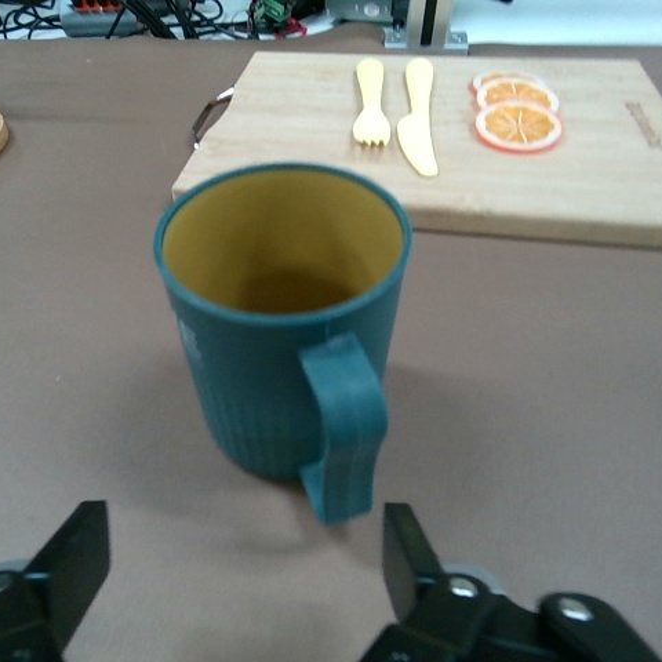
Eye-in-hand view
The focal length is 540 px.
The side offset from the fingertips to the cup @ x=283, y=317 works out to 1.2 cm right.
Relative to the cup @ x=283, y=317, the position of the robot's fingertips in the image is lower.
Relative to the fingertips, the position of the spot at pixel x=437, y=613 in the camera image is lower.
